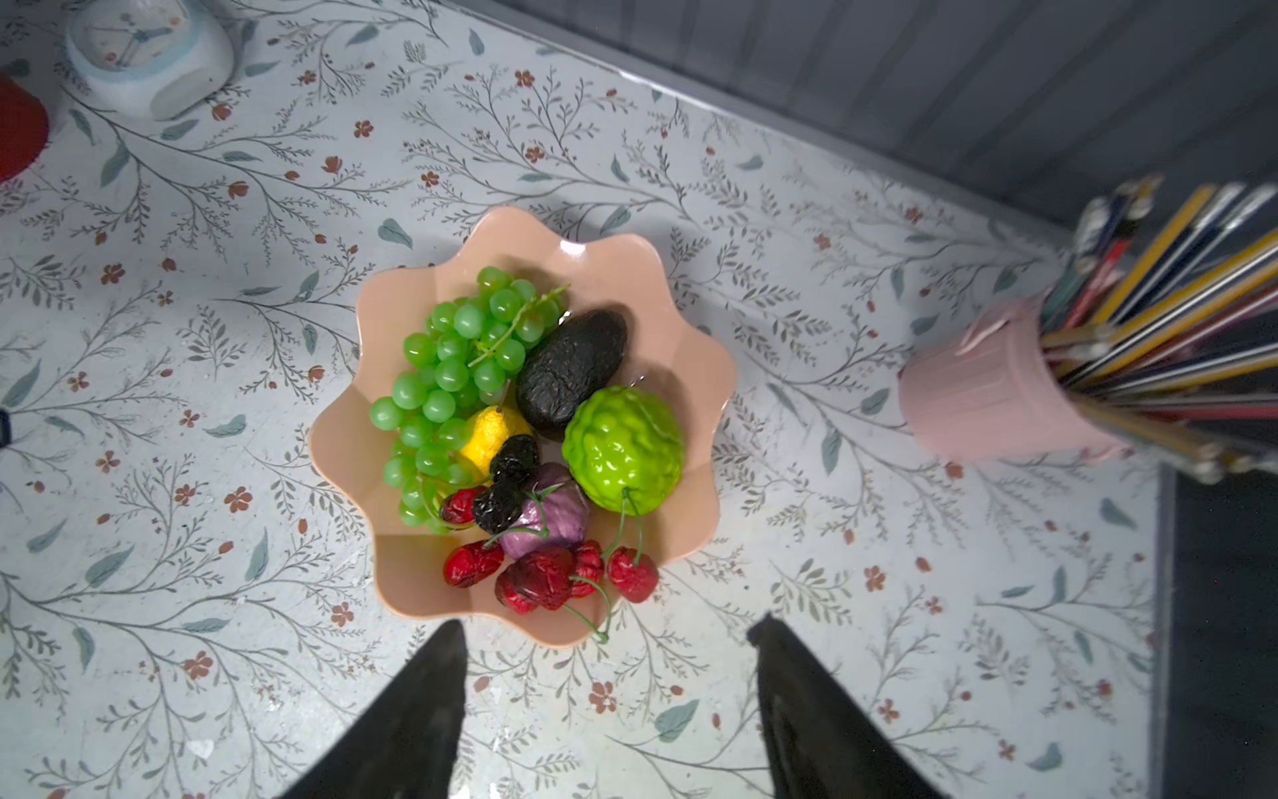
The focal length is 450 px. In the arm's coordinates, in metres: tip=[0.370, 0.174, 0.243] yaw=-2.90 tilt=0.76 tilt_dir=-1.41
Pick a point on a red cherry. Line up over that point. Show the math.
Red cherry: at (472, 561)
Going straight down, the gripper lands at: (590, 578)
Gap right in the picture ≈ -0.065 m
Gap up in the picture ≈ 0.009 m
Picture right, in the arm's axes = (cos(yaw), sin(yaw)) = (cos(-2.90), sin(-2.90)) = (-0.971, -0.239)
Picture up, in the arm's axes = (-sin(yaw), cos(yaw)) = (0.239, -0.971)
Move = gap right × picture right + gap up × picture up = -0.065 × (-0.971, -0.239) + 0.009 × (0.239, -0.971) = (0.065, 0.007) m
Goal = tip + move = (0.370, 0.174) + (0.065, 0.007) = (0.435, 0.181) m
Length of the move = √(0.065² + 0.007²) = 0.065 m
Lined up to begin with (within 0.02 m)? 0.065 ≥ 0.02, so no
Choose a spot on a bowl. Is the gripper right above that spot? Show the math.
Bowl: at (676, 361)
Going straight down, the gripper lands at: (590, 578)
Gap right in the picture ≈ 0.058 m
Gap up in the picture ≈ 0.127 m
Picture right, in the arm's axes = (cos(yaw), sin(yaw)) = (cos(-2.90), sin(-2.90)) = (-0.971, -0.239)
Picture up, in the arm's axes = (-sin(yaw), cos(yaw)) = (0.239, -0.971)
Move = gap right × picture right + gap up × picture up = 0.058 × (-0.971, -0.239) + 0.127 × (0.239, -0.971) = (-0.026, -0.137) m
Goal = tip + move = (0.370, 0.174) + (-0.026, -0.137) = (0.344, 0.037) m
Length of the move = √((-0.026)² + (-0.137)²) = 0.139 m
Lined up (within 0.02 m)? 0.139 ≥ 0.02, so no
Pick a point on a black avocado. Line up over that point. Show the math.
Black avocado: at (574, 361)
Going straight down, the gripper lands at: (590, 578)
Gap right in the picture ≈ -0.011 m
Gap up in the picture ≈ 0.120 m
Picture right, in the arm's axes = (cos(yaw), sin(yaw)) = (cos(-2.90), sin(-2.90)) = (-0.971, -0.239)
Picture up, in the arm's axes = (-sin(yaw), cos(yaw)) = (0.239, -0.971)
Move = gap right × picture right + gap up × picture up = -0.011 × (-0.971, -0.239) + 0.120 × (0.239, -0.971) = (0.039, -0.114) m
Goal = tip + move = (0.370, 0.174) + (0.039, -0.114) = (0.409, 0.060) m
Length of the move = √(0.039² + (-0.114)²) = 0.120 m
Lined up to begin with (within 0.02 m)? 0.120 ≥ 0.02, so no
